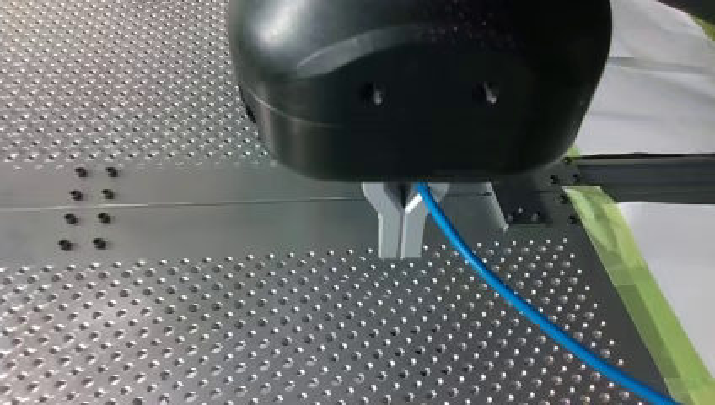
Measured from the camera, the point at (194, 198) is 0.54 m away.
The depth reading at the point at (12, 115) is 0.57 m.
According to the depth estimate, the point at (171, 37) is 0.69 m from the camera.
